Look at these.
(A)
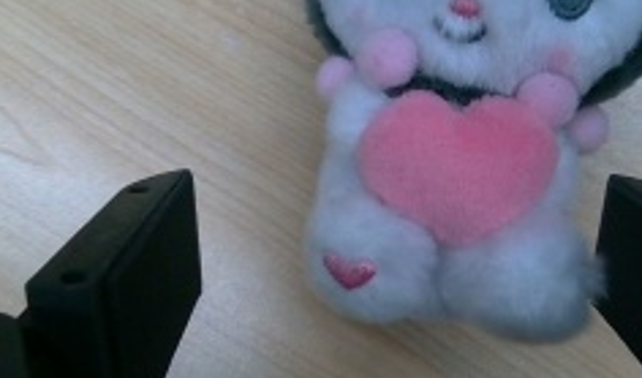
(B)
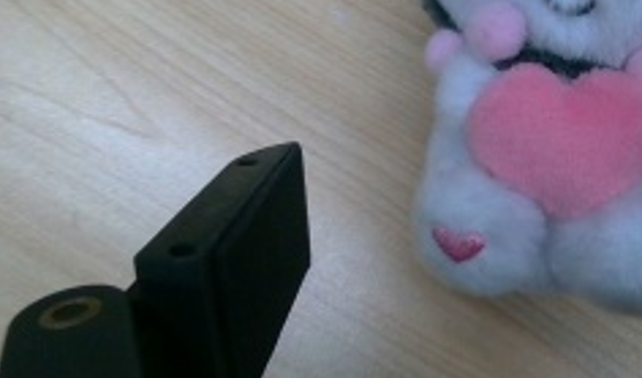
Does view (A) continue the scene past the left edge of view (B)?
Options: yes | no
no
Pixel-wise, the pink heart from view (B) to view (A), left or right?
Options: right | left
left
